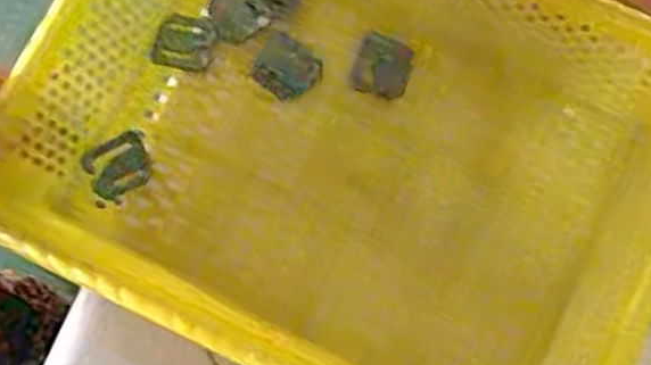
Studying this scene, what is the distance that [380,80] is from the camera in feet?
1.763

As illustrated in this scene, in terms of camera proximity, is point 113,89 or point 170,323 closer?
point 170,323

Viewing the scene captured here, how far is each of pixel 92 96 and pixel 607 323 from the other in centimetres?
33.4

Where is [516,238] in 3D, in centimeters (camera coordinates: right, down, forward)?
(11.4, 3.3, 51.5)

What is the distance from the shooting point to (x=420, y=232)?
0.528 meters

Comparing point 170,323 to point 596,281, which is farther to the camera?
point 596,281

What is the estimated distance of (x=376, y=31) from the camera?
533 millimetres

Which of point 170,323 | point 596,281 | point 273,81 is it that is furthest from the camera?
point 273,81

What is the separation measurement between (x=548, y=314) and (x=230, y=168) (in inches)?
8.29

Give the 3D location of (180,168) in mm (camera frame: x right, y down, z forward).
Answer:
(-89, -9, 541)

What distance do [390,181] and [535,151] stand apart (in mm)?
89

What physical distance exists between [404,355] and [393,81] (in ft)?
0.545

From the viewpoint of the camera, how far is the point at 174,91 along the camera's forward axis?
1.797 ft

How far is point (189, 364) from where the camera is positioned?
0.523 meters

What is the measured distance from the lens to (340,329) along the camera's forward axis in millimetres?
520

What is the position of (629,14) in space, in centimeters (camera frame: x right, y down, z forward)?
(16.2, -9.0, 45.4)

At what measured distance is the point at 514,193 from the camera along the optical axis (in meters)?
0.519

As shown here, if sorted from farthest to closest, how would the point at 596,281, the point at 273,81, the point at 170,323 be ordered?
1. the point at 273,81
2. the point at 596,281
3. the point at 170,323

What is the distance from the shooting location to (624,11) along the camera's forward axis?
1.491 ft

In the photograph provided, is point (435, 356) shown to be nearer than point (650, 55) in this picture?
No

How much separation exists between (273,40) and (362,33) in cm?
5.7

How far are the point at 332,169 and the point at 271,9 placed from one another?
108 mm

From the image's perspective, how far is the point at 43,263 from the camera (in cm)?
44.9
